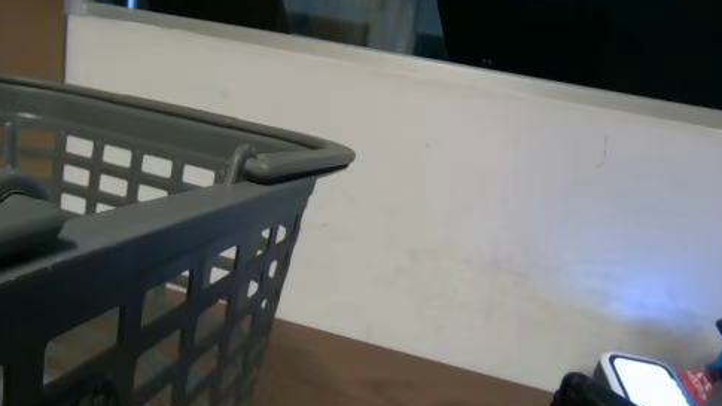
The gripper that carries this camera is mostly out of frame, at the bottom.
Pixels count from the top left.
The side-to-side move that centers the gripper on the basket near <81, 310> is 4.7 cm to the left.
